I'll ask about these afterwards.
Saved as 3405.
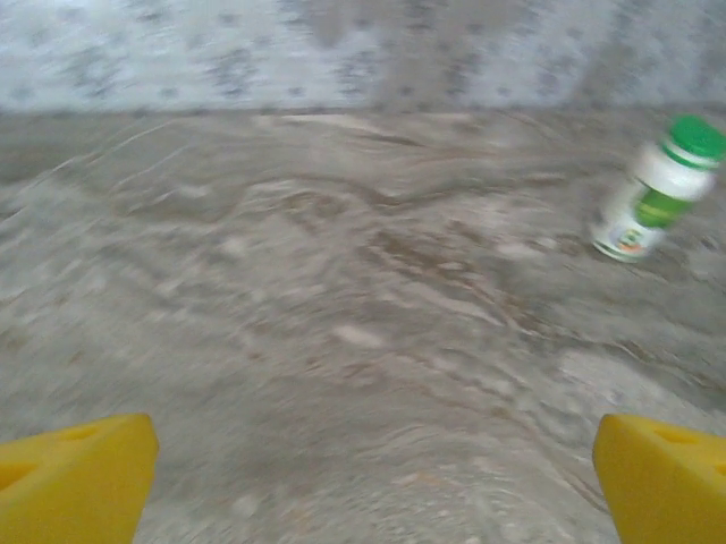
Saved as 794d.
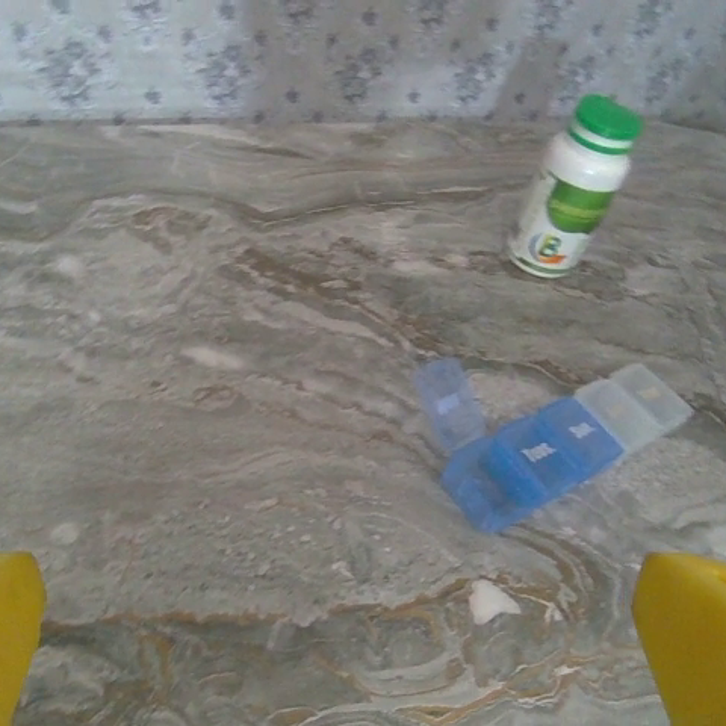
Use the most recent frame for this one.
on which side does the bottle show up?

right

